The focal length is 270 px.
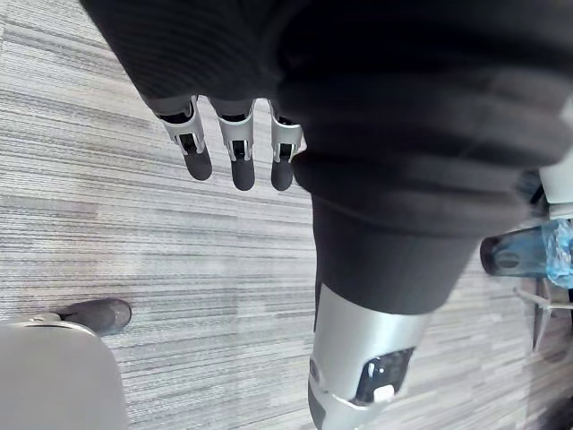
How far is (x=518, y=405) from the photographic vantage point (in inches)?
46.54

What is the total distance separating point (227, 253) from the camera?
0.605 m

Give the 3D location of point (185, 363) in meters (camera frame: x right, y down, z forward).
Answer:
(-0.219, 0.283, 0.547)

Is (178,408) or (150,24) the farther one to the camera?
(178,408)

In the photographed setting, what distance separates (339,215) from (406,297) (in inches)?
1.11

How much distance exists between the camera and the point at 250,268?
62.5 cm

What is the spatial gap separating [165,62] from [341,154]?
0.179ft

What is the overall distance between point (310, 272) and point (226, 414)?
13.99 inches

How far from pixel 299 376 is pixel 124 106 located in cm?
70.8

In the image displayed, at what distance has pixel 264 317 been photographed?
0.632 metres

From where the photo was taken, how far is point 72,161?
48.7 cm

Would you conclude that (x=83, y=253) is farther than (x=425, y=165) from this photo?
Yes

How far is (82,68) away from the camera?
50.5 centimetres

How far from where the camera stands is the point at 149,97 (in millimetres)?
90

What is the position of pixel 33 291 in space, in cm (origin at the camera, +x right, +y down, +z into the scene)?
(-43.4, 11.4, 44.8)

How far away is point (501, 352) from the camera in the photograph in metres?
1.160

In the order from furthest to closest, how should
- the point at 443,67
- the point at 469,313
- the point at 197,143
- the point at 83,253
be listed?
the point at 469,313 → the point at 83,253 → the point at 197,143 → the point at 443,67

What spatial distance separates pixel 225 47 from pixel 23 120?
611mm

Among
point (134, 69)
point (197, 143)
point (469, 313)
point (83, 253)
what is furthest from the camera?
point (469, 313)

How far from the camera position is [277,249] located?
2.173 ft

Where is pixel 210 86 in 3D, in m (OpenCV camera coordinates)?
(-0.025, -0.041, 0.081)

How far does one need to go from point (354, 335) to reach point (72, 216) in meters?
0.579
